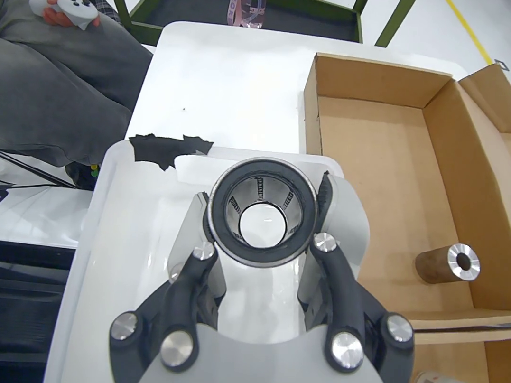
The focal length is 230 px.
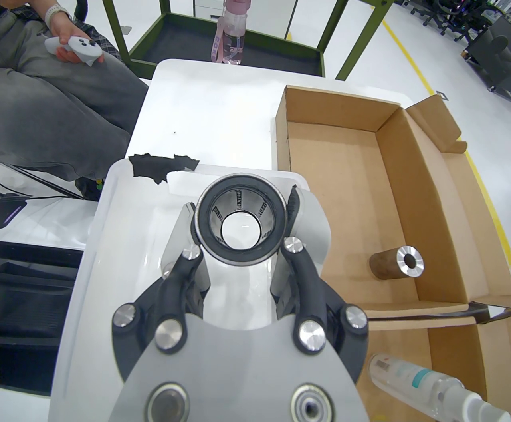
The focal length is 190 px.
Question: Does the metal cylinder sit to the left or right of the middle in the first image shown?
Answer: Right.

